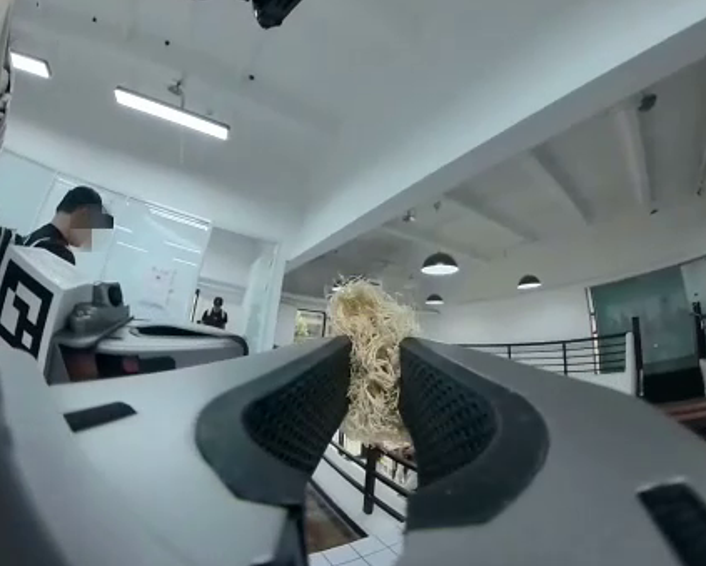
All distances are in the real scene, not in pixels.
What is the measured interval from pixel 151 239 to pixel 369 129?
2.865m

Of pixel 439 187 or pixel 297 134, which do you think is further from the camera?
pixel 297 134

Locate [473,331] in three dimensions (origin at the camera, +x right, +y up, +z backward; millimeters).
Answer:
(3105, -1375, -6325)

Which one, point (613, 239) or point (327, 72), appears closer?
point (327, 72)

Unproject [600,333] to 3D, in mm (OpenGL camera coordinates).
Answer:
(5068, -1376, -4015)

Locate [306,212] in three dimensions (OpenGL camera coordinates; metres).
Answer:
(-0.661, 0.950, -3.385)

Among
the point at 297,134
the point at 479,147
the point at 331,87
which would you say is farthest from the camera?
the point at 297,134

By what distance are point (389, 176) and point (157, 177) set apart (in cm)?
297.3

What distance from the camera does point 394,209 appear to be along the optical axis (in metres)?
1.785

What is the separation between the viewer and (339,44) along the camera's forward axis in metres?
1.735

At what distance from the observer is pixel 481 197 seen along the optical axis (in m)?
3.813

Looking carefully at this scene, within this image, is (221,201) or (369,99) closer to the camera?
(369,99)

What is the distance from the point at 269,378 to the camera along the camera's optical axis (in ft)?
0.251

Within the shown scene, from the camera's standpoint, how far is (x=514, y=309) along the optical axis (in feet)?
18.134

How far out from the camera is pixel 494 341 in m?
5.844

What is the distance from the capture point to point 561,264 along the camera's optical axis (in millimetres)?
4530

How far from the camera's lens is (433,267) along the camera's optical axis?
3286 millimetres

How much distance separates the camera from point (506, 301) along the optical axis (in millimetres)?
5701

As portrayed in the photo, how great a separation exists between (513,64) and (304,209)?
10.451 ft

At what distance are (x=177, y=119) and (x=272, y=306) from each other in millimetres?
2442

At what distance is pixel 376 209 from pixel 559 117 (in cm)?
133.9

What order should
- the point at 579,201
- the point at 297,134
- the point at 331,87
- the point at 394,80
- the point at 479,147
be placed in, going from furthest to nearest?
the point at 579,201
the point at 297,134
the point at 331,87
the point at 394,80
the point at 479,147

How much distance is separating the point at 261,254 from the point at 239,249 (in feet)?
1.067
